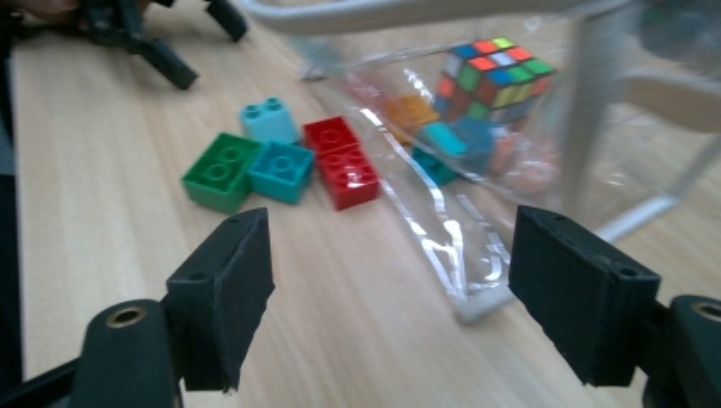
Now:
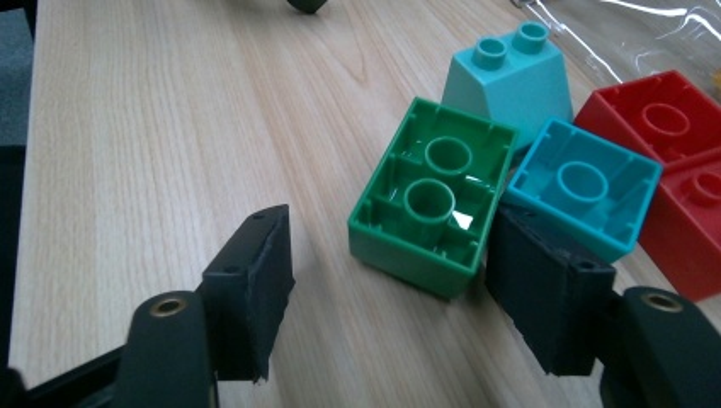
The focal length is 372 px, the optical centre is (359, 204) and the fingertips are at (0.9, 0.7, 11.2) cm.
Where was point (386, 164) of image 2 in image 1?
[201, 159]
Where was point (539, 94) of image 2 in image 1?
[278, 127]
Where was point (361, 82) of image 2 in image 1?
[210, 125]
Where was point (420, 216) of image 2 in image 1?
[213, 177]
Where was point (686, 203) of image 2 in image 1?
[326, 167]
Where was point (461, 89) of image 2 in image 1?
[244, 126]
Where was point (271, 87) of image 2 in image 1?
[159, 129]
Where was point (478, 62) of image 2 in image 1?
[245, 114]
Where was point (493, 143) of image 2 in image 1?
[252, 148]
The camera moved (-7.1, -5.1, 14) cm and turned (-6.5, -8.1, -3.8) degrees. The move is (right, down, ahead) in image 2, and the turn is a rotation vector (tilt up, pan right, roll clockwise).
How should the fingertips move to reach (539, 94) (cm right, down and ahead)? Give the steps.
In image 1: (278, 127)
Lens distortion: small
Without the rotation = (278, 127) rotated by (6.5, 8.1, 3.8) degrees = (337, 80)
Shift in x = 337 − 539 = -202 px
Pixels from centre = 337 − 359 = -22 px
Depth = (focal length × move right − pixels from centre × move ahead) / shift = (372 × (-7.1) − (-22) × 14) / (-202) = (-2641.2 − (-308)) / (-202) = -2333.2 / (-202) = 11.6 cm
Right of the camera = (x − centre x) × depth / focal length = (539 − 359) × 11.6 / 372 = 5.6 cm
Down from the camera = (y − centre y) × depth / focal length = (94 − 204) × 11.6 / 372 = -3.4 cm
Offset = (right, down, depth) − fingertips = (5.6, -3.4, 11.6) − (0.9, 0.7, 11.2) = (4.7, -4.1, 0.4) cm
Would closing now pinch that exact spot? no
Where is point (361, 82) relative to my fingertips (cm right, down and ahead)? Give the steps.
In image 1: (210, 125)
Lens distortion: small
Without the rotation = (210, 125) rotated by (6.5, 8.1, 3.8) degrees = (271, 76)
Shift in x = 271 − 361 = -90 px
Pixels from centre = 271 − 359 = -88 px
Depth = (focal length × move right − pixels from centre × move ahead) / shift = (372 × (-7.1) − (-88) × 14) / (-90) = (-2641.2 − (-1232)) / (-90) = -1409.2 / (-90) = 15.7 cm
Right of the camera = (x − centre x) × depth / focal length = (361 − 359) × 15.7 / 372 = 0.1 cm
Down from the camera = (y − centre y) × depth / focal length = (82 − 204) × 15.7 / 372 = -5.1 cm
Offset = (right, down, depth) − fingertips = (0.1, -5.1, 15.7) − (0.9, 0.7, 11.2) = (-0.8, -5.8, 4.5) cm
Would closing now pinch that exact spot? no
